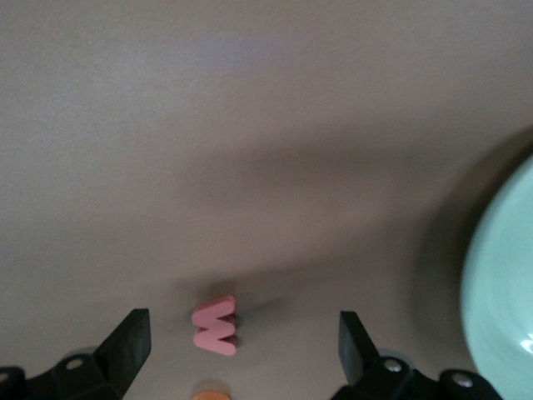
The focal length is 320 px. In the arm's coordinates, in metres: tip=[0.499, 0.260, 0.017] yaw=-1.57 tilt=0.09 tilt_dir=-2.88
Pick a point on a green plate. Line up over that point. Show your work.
Green plate: at (508, 283)
Spot straight below the gripper: (248, 295)
Offset right in the picture ~ 0.150 m
Offset up in the picture ~ 0.006 m
Picture right, in the arm's axes = (cos(yaw), sin(yaw)) = (cos(-1.57), sin(-1.57)) = (0.001, -1.000)
Picture up, in the arm's axes = (-sin(yaw), cos(yaw)) = (1.000, 0.001)
Move = offset right * picture right + offset up * picture up = 0.150 * (0.001, -1.000) + 0.006 * (1.000, 0.001) = (0.006, -0.150) m
Goal = tip + move = (0.499, 0.260) + (0.006, -0.150) = (0.505, 0.110) m
Distance to move = sqrt(0.006**2 + (-0.150)**2) = 0.150 m
Lined up to begin with (within 0.02 m)? 0.150 >= 0.02, so no
